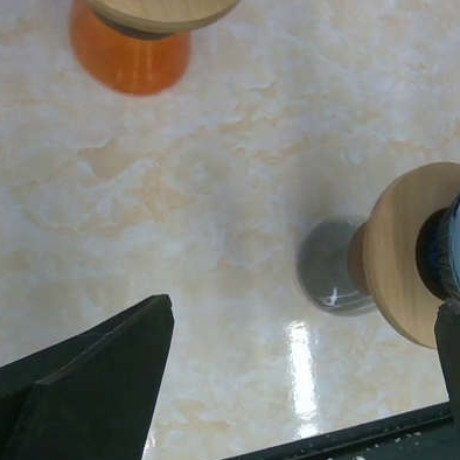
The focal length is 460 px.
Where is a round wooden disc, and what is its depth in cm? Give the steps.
Position in the image: (427, 189)
Edges: (392, 326), (426, 166)
Size in the image = sqrt((426 - 392)^2 + (326 - 166)^2) = 164 px
Actual size ≈ 10.1 cm
Distance = focal length * actual size / size in the image = 460 * 10.1 / 164 = 28.3 cm
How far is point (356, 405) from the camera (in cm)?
41.1
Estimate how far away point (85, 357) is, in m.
0.09
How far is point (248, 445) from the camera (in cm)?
37.1
